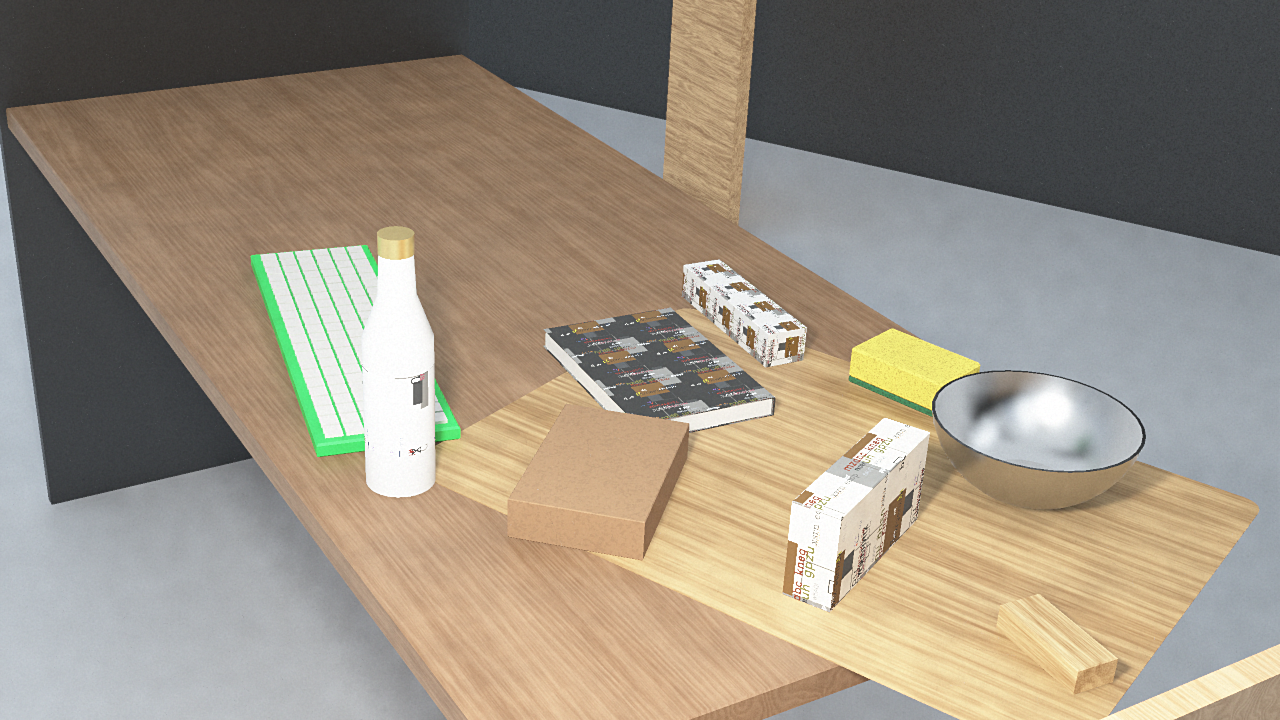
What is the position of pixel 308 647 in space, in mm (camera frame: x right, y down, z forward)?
(-454, 394, 2232)

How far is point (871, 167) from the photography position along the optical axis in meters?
4.065

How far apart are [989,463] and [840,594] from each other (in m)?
0.189

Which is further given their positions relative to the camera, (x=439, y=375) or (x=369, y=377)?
(x=439, y=375)

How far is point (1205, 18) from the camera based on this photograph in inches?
139.99

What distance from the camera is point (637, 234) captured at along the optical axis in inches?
76.43

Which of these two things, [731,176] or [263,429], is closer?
[263,429]

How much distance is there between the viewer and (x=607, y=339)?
1638 millimetres

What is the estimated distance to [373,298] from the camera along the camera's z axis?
1.704m

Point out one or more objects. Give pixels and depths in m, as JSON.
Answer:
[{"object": "box", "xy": [854, 513], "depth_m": 1.254}]

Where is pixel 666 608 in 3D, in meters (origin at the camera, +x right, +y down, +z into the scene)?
(0.021, 0.193, 1.268)

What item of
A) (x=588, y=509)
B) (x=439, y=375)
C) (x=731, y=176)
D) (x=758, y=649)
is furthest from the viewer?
(x=731, y=176)

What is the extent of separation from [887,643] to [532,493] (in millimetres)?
312

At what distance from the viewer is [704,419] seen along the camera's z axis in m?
1.519

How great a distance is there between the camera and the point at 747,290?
171.6 cm

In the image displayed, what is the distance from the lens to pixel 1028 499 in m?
1.381

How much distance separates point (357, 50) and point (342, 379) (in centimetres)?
106.0

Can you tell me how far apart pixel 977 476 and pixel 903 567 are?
116 millimetres
